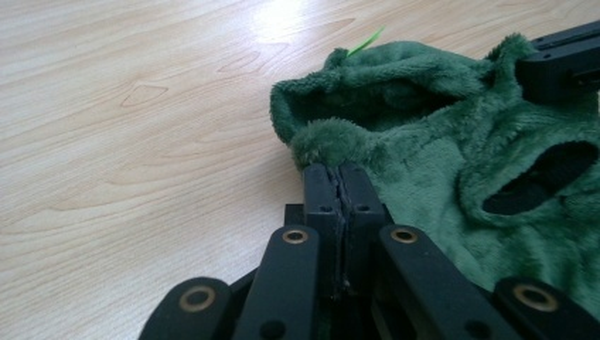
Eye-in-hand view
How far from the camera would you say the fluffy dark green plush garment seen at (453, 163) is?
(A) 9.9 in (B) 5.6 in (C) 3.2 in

(B) 5.6 in

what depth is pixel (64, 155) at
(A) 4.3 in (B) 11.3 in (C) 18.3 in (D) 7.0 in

(D) 7.0 in

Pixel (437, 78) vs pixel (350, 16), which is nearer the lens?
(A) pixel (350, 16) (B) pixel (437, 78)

(B) pixel (437, 78)

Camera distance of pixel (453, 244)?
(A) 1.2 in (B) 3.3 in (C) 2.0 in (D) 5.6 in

(D) 5.6 in

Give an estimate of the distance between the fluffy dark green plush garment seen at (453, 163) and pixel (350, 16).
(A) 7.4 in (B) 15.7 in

(A) 7.4 in

